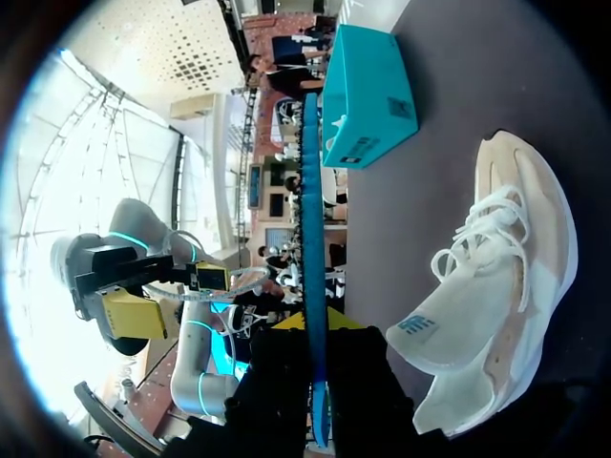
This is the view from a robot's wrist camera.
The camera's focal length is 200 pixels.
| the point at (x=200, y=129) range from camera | 6.1 metres |
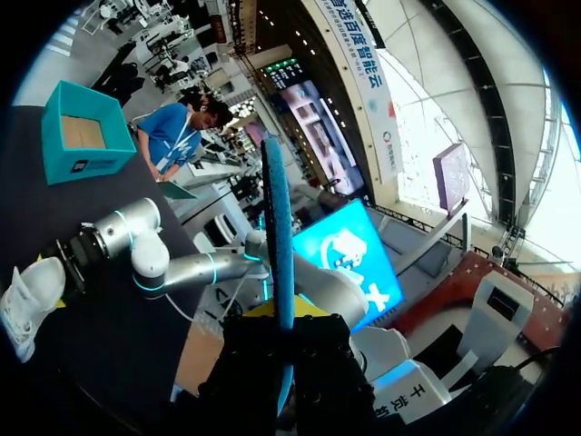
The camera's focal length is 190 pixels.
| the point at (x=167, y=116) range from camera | 1.0 metres |
